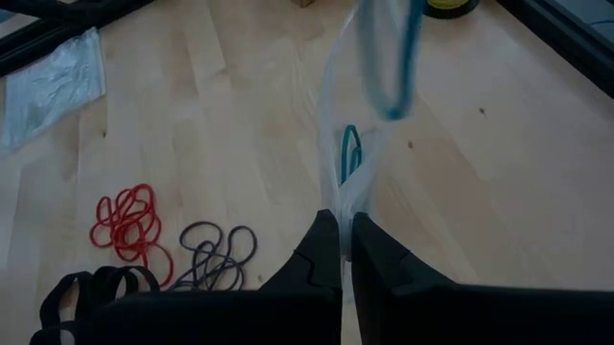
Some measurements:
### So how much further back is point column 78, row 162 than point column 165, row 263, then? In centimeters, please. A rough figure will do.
approx. 9 cm

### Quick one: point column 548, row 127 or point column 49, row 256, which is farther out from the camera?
point column 49, row 256

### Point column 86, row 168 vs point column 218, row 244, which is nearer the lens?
point column 218, row 244

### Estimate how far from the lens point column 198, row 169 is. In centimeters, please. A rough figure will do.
approx. 33 cm

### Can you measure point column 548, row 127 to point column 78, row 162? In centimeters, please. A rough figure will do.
approx. 50 cm

